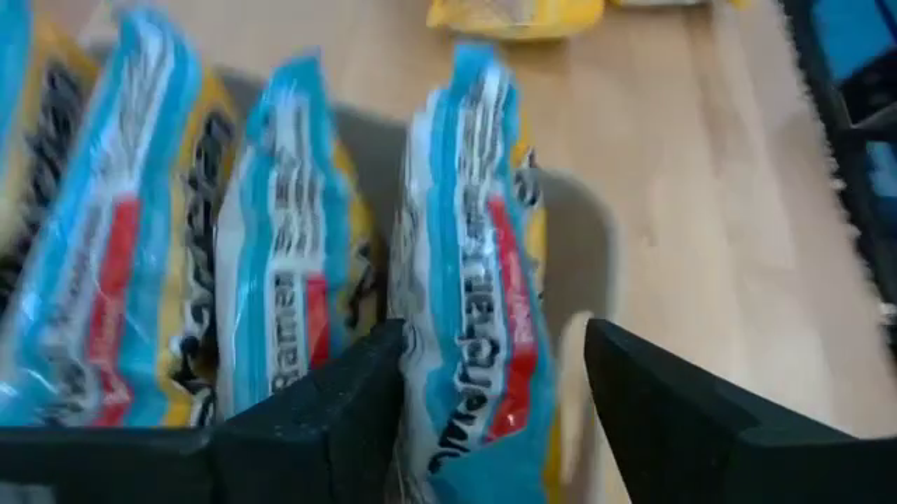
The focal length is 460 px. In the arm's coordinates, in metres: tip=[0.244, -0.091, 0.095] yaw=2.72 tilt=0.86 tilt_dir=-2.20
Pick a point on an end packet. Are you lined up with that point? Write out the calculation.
End packet: at (470, 240)
Going straight down, the gripper lands at: (494, 335)
Gap right in the image ≈ -0.012 m
Gap up in the image ≈ 0.013 m
Image right, in the arm's axes = (cos(yaw), sin(yaw)) = (cos(2.72), sin(2.72)) = (-0.912, 0.409)
Image up, in the arm's axes = (-sin(yaw), cos(yaw)) = (-0.409, -0.912)
Move = gap right × image right + gap up × image up = -0.012 × (-0.912, 0.409) + 0.013 × (-0.409, -0.912) = (0.006, -0.017) m
Target = tip + move = (0.244, -0.091) + (0.006, -0.017) = (0.250, -0.108) m
Distance to move = √(0.006² + (-0.017)²) = 0.018 m
Lined up (within 0.02 m)? 0.018 < 0.02, so yes
